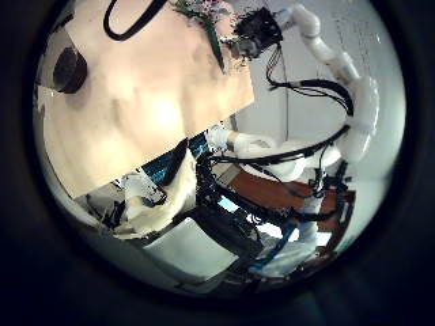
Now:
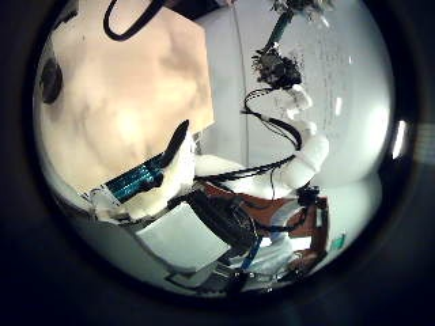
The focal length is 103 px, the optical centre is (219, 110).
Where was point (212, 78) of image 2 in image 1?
hidden
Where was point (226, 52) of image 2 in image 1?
hidden
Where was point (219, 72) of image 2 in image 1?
hidden
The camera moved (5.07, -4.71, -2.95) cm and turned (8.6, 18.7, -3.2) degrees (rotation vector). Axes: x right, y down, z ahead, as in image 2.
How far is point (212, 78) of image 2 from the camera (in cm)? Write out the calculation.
Match in image 1: hidden, so can't triangulate
Depth: about 124.2 cm
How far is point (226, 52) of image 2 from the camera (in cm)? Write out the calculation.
Match in image 1: hidden, so can't triangulate
Depth: about 109.3 cm
